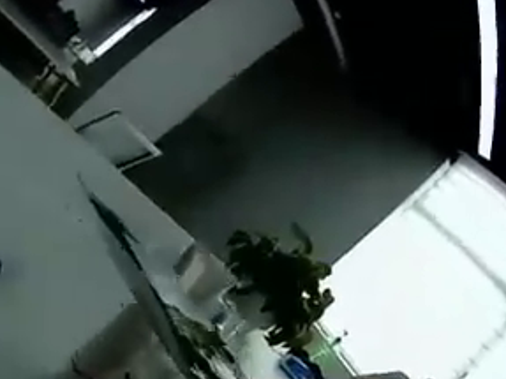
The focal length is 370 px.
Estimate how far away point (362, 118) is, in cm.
299.1
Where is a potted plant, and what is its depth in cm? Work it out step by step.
Pixel: (275, 281)
Edge pixels: (276, 239), (288, 346)
Span in the image = sqrt((288 - 276)^2 + (346 - 239)^2) = 108 px
Real span: about 32.0 cm
Distance = focal length * real span / span in the image = 370 * 32.0 / 108 = 109.6 cm
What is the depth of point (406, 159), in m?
2.675
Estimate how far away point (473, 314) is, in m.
2.003
